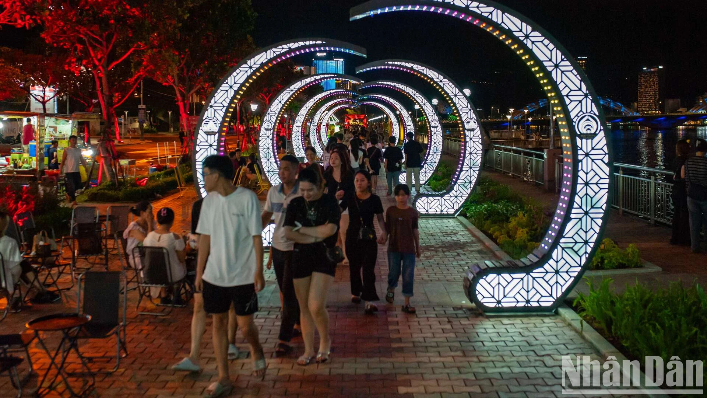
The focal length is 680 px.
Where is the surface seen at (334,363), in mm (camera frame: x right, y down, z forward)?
(-162, 1402, 5840)

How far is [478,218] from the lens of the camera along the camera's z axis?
44.2 ft

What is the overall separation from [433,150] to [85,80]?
22.2m

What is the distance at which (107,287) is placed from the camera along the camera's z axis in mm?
5695

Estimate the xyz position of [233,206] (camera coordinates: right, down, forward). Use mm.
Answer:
(-904, 57, 5152)

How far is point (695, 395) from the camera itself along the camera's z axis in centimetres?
494

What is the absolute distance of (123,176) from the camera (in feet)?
64.7

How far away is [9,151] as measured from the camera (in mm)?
29078

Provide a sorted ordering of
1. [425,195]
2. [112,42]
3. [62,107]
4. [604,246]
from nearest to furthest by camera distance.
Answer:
1. [604,246]
2. [425,195]
3. [112,42]
4. [62,107]

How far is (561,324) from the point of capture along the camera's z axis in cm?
697

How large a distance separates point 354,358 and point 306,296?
74cm

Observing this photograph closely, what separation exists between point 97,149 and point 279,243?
2015 cm

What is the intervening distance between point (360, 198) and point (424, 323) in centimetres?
151

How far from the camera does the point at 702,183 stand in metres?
9.58

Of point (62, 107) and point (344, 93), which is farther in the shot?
point (62, 107)

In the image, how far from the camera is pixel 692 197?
9.81m

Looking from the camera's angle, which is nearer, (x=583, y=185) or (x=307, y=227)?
(x=307, y=227)

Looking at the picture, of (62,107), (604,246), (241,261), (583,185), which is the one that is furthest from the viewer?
(62,107)

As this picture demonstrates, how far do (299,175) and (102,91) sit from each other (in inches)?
669

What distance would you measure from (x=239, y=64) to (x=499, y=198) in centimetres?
733

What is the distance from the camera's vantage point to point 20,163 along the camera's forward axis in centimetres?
2366

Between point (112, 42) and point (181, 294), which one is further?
point (112, 42)

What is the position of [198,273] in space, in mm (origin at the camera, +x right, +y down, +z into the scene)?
(-1199, 577, 5305)
